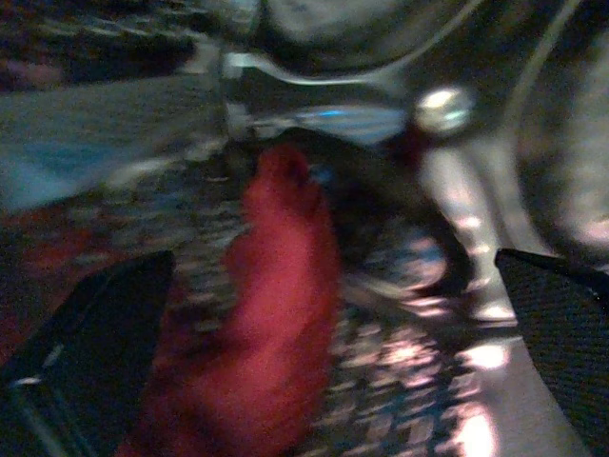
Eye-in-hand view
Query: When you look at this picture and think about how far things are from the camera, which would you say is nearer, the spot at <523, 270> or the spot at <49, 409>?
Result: The spot at <49, 409>.
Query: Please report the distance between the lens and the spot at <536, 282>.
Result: 9 cm.
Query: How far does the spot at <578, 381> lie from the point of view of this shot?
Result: 8 cm.
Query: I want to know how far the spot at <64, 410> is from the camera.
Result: 6 cm.
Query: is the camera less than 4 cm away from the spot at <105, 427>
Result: No.
